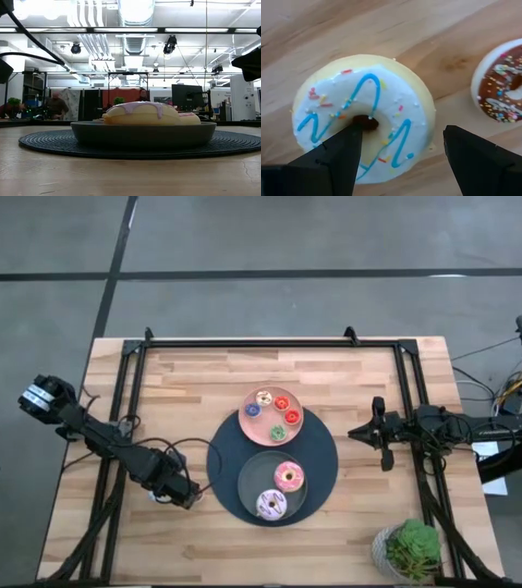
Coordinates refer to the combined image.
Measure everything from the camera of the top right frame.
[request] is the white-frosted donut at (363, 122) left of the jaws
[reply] yep
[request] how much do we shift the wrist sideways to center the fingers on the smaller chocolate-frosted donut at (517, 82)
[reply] 66mm to the right
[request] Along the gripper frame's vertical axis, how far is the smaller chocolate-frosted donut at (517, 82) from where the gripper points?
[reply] 30mm up
